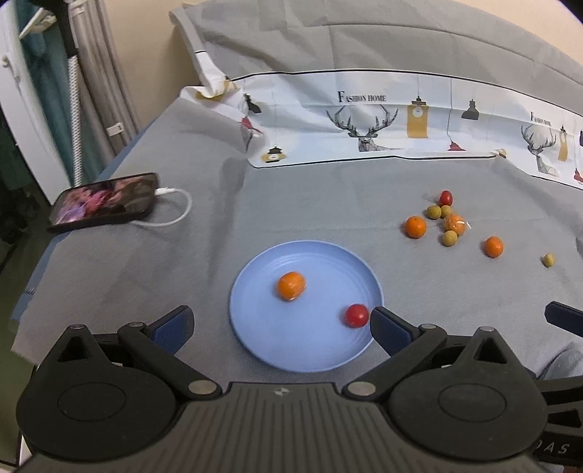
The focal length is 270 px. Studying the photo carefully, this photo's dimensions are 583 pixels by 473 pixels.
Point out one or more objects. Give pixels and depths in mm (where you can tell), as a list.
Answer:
- phone [104, 202]: 272 mm
- red tomato [445, 198]: 458 mm
- blue plate [262, 349]: 308 mm
- orange [493, 246]: 372 mm
- lone small fruit [548, 259]
- printed cloth [401, 127]: 628 mm

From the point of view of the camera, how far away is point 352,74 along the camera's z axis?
552mm

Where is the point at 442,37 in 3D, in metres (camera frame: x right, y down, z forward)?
(0.399, -0.519, 0.443)

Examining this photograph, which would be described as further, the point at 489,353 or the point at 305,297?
the point at 305,297

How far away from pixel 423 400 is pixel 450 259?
41.9 centimetres

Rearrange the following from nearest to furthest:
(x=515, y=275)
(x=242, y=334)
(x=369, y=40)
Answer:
(x=242, y=334) < (x=515, y=275) < (x=369, y=40)

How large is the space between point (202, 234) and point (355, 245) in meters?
0.238

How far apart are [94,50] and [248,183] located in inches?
28.45

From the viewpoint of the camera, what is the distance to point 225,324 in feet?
1.073

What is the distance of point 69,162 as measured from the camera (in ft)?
2.174

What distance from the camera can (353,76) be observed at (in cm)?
55.4

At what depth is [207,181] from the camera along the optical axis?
394 millimetres

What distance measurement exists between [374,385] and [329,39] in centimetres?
69.0

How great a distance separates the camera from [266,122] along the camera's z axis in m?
0.630

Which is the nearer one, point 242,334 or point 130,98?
point 242,334

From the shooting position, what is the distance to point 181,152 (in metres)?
0.380

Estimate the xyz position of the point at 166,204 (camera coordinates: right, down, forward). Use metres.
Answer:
(-0.142, -0.047, 0.304)

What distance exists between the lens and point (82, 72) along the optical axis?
466mm
